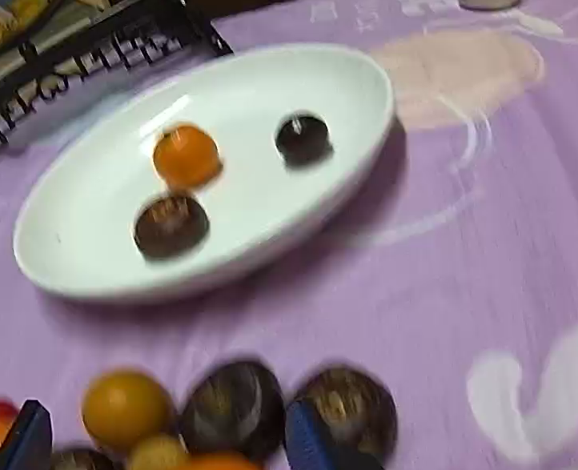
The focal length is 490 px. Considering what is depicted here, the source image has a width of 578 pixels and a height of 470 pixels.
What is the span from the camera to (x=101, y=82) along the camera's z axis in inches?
20.80

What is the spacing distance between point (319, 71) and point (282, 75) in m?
0.04

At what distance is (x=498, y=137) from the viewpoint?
25.5 centimetres

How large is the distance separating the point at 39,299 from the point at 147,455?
0.17m

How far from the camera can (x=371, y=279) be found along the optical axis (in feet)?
0.70

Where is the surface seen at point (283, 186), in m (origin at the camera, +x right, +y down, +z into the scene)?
(-0.003, -0.027, 0.276)

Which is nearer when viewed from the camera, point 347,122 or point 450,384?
point 450,384

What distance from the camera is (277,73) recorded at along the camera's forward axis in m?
0.36

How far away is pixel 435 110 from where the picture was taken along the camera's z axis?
11.58 inches

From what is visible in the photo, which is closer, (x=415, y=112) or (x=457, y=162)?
(x=457, y=162)

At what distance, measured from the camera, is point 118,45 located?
506 mm

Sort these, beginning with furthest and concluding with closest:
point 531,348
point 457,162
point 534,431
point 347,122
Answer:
1. point 347,122
2. point 457,162
3. point 531,348
4. point 534,431

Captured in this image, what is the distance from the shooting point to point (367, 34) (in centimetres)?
42.6

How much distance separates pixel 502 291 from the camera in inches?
7.29

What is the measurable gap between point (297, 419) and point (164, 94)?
339mm

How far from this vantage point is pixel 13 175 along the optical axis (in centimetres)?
47.5

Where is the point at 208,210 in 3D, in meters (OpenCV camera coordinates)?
(-0.046, -0.015, 0.283)

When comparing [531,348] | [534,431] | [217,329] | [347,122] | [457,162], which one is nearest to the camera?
[534,431]

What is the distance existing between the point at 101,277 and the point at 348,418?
17.5 centimetres

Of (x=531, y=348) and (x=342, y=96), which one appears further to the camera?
(x=342, y=96)

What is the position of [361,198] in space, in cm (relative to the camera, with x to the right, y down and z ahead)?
(3.8, -1.9, 25.8)

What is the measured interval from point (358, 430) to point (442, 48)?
312 mm

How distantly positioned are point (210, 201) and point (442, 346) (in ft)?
0.55
